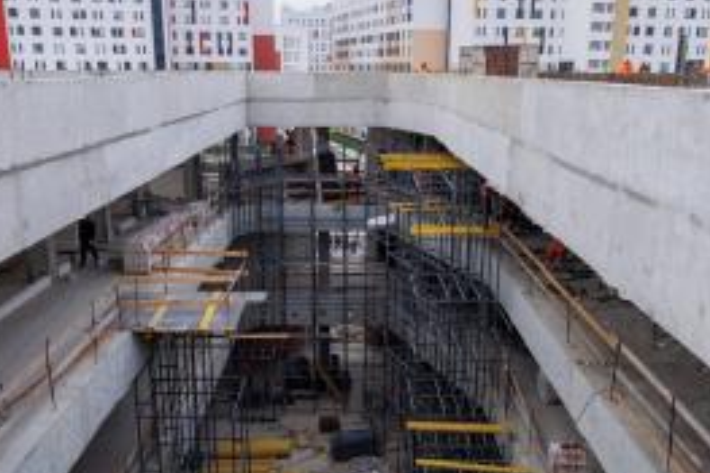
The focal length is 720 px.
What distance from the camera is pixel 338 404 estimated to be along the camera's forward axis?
69.1 ft

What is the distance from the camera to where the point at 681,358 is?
9879mm

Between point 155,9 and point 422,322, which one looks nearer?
point 422,322

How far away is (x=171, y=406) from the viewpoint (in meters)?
12.8

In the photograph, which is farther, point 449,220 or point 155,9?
point 155,9

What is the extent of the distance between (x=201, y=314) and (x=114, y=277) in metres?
3.84

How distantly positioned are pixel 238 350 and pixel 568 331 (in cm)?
1210

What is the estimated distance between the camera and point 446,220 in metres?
16.7

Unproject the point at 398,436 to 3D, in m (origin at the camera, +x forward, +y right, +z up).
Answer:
(17.48, 1.08, -4.94)

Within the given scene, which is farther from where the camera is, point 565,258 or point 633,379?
point 565,258

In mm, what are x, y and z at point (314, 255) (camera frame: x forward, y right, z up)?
(20166, -1111, -570)

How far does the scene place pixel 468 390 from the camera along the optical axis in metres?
14.8

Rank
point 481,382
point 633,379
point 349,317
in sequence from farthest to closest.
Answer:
1. point 349,317
2. point 481,382
3. point 633,379

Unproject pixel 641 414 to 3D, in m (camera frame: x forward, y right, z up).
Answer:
(8.41, 3.39, -2.12)

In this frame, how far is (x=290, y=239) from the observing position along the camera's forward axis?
24331 mm

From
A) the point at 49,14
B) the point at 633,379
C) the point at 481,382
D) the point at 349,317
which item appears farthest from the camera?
the point at 49,14

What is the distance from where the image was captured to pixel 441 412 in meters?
15.8

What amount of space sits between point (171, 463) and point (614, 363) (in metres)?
7.92

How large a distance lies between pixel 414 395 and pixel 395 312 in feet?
11.5

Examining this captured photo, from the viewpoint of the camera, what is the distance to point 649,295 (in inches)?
261

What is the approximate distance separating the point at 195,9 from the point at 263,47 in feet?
27.3

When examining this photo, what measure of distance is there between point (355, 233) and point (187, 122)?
10080mm

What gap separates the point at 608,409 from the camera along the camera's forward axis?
8.45m
